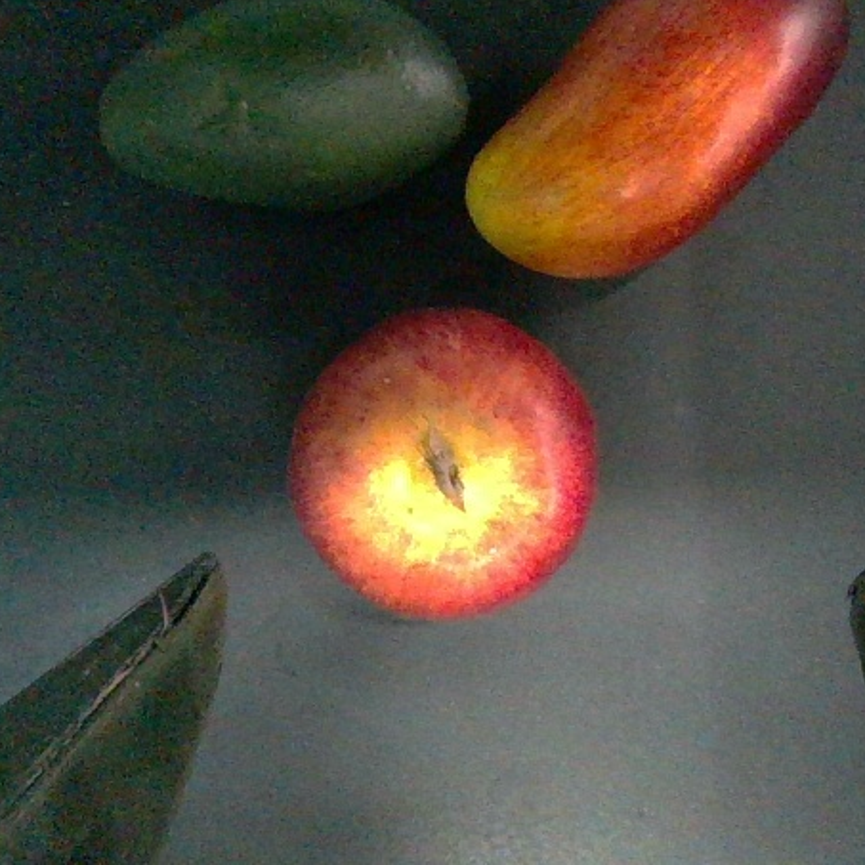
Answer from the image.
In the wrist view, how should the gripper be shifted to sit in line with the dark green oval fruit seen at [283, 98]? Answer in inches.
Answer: 2.2 inches to the left / 1.7 inches up
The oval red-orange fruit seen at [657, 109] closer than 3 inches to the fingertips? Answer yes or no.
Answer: No
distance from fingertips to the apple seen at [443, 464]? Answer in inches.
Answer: 2.6 inches
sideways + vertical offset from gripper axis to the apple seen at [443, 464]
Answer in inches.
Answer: 0.6 inches to the left / 0.8 inches down
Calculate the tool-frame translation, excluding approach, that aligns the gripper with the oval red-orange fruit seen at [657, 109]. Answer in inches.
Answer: 1.5 inches to the right / 1.6 inches up
